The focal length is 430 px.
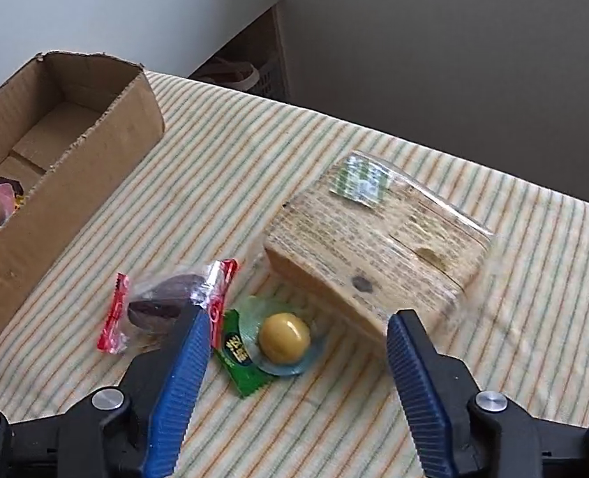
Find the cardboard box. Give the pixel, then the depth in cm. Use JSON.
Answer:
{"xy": [28, 214], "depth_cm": 23.0}

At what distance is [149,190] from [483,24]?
1.820 feet

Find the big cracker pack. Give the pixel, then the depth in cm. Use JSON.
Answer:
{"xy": [384, 242], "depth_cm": 21.4}

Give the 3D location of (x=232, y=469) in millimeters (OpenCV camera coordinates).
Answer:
(-31, 117, 193)

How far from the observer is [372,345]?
210mm

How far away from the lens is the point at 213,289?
0.228m

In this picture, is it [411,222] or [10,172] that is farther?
[10,172]

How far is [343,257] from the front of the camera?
0.217 metres

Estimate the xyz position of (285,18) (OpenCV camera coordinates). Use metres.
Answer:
(-0.018, -0.423, 0.751)

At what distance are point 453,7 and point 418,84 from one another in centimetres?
17.6

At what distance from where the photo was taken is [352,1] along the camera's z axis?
2.125 feet

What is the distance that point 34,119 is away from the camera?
35.7 centimetres

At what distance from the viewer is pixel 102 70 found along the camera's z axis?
316mm

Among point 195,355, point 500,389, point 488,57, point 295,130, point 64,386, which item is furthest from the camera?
point 488,57

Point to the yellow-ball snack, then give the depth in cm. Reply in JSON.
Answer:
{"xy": [284, 336], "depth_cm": 21.4}

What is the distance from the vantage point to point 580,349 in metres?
0.200

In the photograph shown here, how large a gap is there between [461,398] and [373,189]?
0.165 metres

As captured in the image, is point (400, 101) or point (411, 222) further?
point (400, 101)

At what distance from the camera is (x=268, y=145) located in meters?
0.308

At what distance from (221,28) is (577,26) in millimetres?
550
